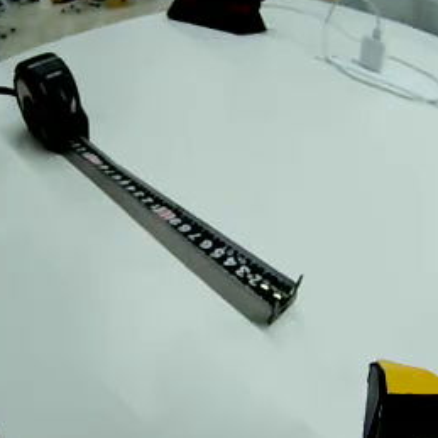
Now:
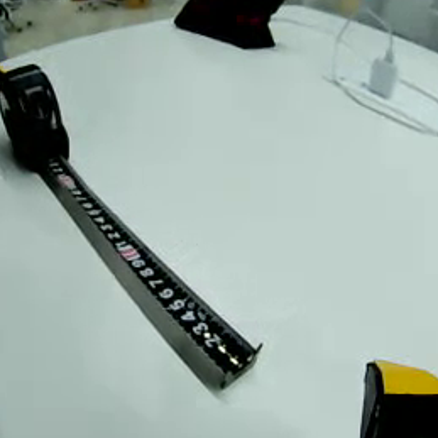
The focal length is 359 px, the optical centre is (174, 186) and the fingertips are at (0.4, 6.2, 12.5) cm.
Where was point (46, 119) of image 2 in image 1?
[68, 101]
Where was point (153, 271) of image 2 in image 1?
[191, 227]
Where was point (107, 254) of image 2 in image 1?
[142, 218]
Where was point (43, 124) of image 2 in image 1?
[64, 107]
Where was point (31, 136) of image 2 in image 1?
[51, 117]
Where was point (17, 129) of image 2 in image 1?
[36, 115]
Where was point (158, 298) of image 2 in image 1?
[198, 251]
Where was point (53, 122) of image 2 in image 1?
[73, 105]
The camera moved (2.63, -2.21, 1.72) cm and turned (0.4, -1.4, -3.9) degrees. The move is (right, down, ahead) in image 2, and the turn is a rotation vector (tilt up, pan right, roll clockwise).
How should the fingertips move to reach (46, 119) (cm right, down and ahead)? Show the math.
Match in image 1: (68, 101)
Lens distortion: small
With the camera's turn undone = (68, 101) rotated by (-0.4, 1.4, 3.9) degrees = (84, 98)
Parallax in x = 84 - 46 = 38 px
Pixels from centre = 84 - 174 = -90 px
Depth = (focal length × move right - pixels from centre × move ahead) / parallax = (359 × 2.63 - (-90) × 1.72) / 38 = (944.17 - (-154.8)) / 38 = 1098.97 / 38 = 28.9 cm
Right of the camera ≈ -10.9 cm
Down from the camera ≈ -5.8 cm
From the fingertips = (right, down, depth) - fingertips = (-10.9, -5.8, 28.9) - (0.4, 6.2, 12.5) = (-11.3, -12.0, 16.4) cm
Between the fingers? no
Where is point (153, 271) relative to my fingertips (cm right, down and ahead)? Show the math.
Match in image 1: (191, 227)
Lens distortion: small
With the camera's turn undone = (191, 227) rotated by (-0.4, 1.4, 3.9) degrees = (197, 231)
Parallax in x = 197 - 153 = 44 px
Pixels from centre = 197 - 174 = 23 px
Depth = (focal length × move right - pixels from centre × move ahead) / parallax = (359 × 2.63 - 23 × 1.72) / 44 = (944.17 - 39.56) / 44 = 904.61 / 44 = 20.6 cm
Right of the camera = (x - centre x) × depth / focal length = (153 - 174) × 20.6 / 359 = -1.2 cm
Down from the camera = (y - centre y) × depth / focal length = (271 - 186) × 20.6 / 359 = 4.9 cm
From the fingertips = (right, down, depth) - fingertips = (-1.2, 4.9, 20.6) - (0.4, 6.2, 12.5) = (-1.6, -1.3, 8.1) cm
Between the fingers? no
